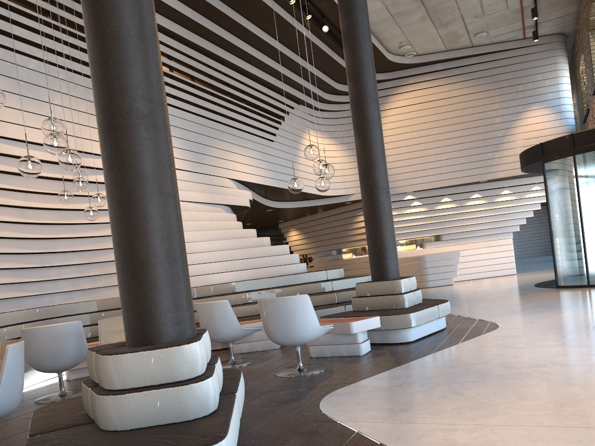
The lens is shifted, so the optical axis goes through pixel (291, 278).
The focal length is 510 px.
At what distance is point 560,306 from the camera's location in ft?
23.6

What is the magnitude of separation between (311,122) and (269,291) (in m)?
7.43

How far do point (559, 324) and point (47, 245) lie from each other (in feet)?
21.0

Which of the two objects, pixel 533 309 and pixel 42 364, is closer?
pixel 42 364

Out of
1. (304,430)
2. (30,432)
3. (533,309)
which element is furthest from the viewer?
(533,309)

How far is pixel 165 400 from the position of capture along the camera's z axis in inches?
94.0

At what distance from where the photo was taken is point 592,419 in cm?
275

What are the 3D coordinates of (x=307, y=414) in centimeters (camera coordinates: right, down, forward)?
(11, 94, 355)

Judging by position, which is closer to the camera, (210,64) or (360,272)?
(210,64)

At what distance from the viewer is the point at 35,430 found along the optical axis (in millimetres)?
2622

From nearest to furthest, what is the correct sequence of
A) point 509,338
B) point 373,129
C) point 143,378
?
point 143,378
point 509,338
point 373,129

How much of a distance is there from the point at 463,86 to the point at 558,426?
1285cm

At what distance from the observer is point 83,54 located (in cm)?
692

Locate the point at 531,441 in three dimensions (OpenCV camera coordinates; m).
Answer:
(1.20, 0.82, 2.56)

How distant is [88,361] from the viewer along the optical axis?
278 centimetres

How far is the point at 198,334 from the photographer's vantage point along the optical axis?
2.83 meters

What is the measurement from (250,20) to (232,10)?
60 centimetres

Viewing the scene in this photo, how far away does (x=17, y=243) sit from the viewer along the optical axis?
636 cm

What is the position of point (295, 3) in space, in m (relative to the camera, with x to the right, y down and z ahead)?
(0.07, -5.27, 9.80)

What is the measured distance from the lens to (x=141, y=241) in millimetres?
2592

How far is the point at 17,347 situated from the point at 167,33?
7.11m

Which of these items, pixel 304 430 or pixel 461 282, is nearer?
pixel 304 430

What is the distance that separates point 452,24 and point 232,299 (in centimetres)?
873
